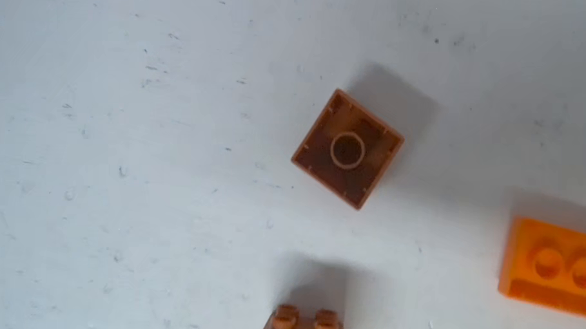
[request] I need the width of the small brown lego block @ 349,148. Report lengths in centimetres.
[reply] I'd estimate 3.2 cm.
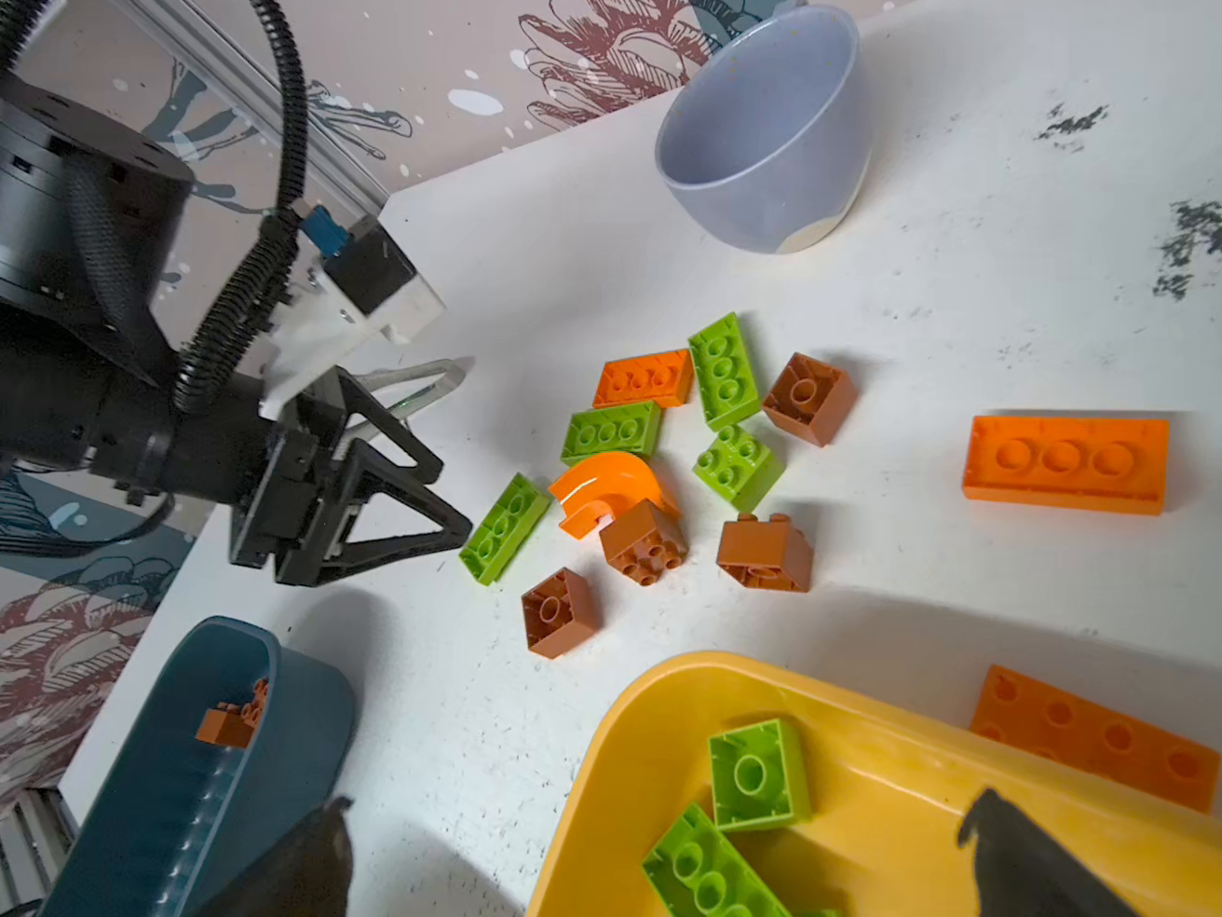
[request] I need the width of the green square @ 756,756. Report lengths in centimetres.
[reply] I'd estimate 3.5 cm.
